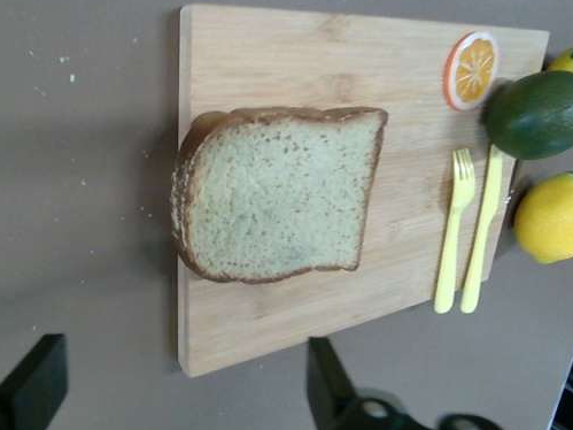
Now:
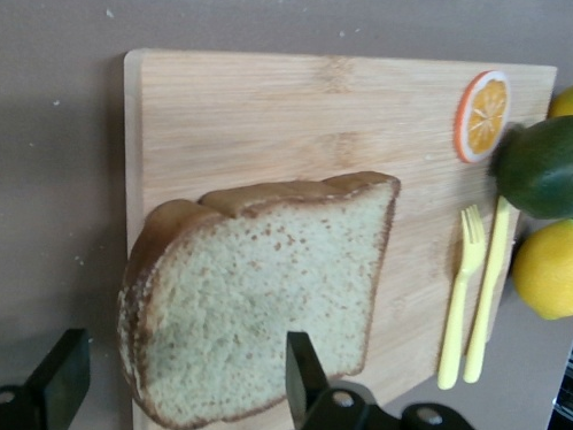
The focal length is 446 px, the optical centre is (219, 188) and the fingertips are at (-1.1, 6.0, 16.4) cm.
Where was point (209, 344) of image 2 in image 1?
[234, 217]
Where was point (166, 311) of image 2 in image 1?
[204, 184]
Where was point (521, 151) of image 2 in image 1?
[504, 100]
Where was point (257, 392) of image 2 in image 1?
[270, 264]
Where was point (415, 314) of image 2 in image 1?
[410, 238]
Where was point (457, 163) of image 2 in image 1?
[447, 110]
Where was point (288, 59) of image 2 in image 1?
[298, 14]
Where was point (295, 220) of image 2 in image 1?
[299, 131]
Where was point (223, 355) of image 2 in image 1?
[244, 228]
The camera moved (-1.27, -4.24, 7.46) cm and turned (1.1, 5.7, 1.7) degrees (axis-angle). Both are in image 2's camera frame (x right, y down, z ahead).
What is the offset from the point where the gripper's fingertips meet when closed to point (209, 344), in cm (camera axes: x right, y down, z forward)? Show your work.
In image 1: (234, 217)
Lens distortion: small
Without the rotation = (234, 217) rotated by (-1.1, -5.7, -1.7) degrees = (191, 226)
Shift in y = 226 − 344 = -118 px
Pixels from centre = 226 − 188 = 38 px
Depth = (focal length × move down − pixels from centre × move ahead) ÷ shift = (446 × (-4.24) − 38 × 7.46) ÷ (-118) = (-1891.04 − 283.48) ÷ (-118) = -2174.52 ÷ (-118) = 18.4 cm
Right of the camera = (x − centre x) × depth ÷ focal length = (209 − 219) × 18.4 ÷ 446 = -0.4 cm
Down from the camera = (y − centre y) × depth ÷ focal length = (344 − 188) × 18.4 ÷ 446 = 6.4 cm
Offset = (right, down, depth) − fingertips = (-0.4, 6.4, 18.4) − (-1.1, 6.0, 16.4) = (0.7, 0.4, 2.0) cm
Would closing now pinch that exact spot? no
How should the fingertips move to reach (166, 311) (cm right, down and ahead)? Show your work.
In image 1: (204, 184)
Lens distortion: small
Without the rotation = (204, 184) rotated by (-1.1, -5.7, -1.7) degrees = (159, 194)
Shift in y = 194 − 311 = -117 px
Pixels from centre = 194 − 188 = 6 px
Depth = (focal length × move down − pixels from centre × move ahead) ÷ shift = (446 × (-4.24) − 6 × 7.46) ÷ (-117) = (-1891.04 − 44.76) ÷ (-117) = -1935.8 ÷ (-117) = 16.5 cm
Right of the camera = (x − centre x) × depth ÷ focal length = (166 − 219) × 16.5 ÷ 446 = -2.0 cm
Down from the camera = (y − centre y) × depth ÷ focal length = (311 − 188) × 16.5 ÷ 446 = 4.6 cm
Offset = (right, down, depth) − fingertips = (-2.0, 4.6, 16.5) − (-1.1, 6.0, 16.4) = (-0.9, -1.4, 0.1) cm
Would closing now pinch that exact spot? maybe
